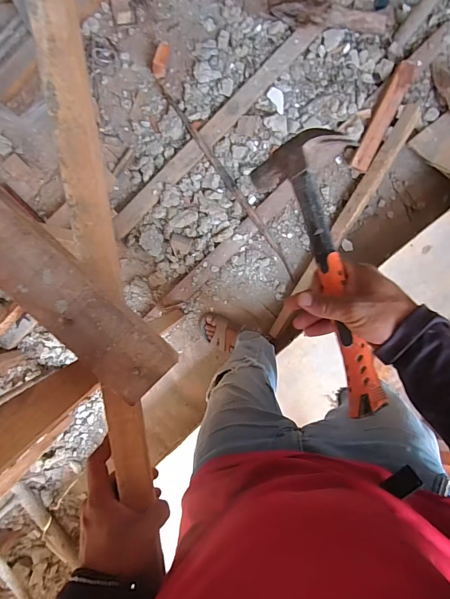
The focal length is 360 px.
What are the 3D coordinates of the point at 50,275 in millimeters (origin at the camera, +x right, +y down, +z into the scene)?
(-156, -21, 324)

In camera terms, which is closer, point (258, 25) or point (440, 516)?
point (440, 516)

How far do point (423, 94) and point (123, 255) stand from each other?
110.8 centimetres

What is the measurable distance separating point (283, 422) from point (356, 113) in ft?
3.315

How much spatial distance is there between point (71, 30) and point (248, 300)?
922mm

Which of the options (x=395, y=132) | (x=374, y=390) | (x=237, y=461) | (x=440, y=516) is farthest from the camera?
(x=395, y=132)

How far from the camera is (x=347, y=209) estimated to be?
3.770 ft

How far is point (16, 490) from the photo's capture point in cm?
118.3

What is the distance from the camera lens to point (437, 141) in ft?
3.749

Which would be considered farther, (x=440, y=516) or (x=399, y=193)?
(x=399, y=193)

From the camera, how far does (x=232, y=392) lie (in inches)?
26.30

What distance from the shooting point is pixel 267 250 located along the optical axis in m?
1.191

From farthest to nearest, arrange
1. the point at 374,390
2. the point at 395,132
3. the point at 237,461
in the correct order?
the point at 395,132, the point at 237,461, the point at 374,390

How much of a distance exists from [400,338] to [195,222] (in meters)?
0.909

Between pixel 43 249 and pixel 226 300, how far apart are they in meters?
0.905

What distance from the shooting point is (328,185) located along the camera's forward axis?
46.91 inches

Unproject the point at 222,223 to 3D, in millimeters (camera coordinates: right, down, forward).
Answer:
(-7, -243, 1158)

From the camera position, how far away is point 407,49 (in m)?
1.175

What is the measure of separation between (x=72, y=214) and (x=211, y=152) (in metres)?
0.893

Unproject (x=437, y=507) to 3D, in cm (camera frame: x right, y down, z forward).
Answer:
(23.7, 23.3, 40.4)

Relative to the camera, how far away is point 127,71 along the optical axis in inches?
46.52

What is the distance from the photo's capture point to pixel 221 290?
120.2cm
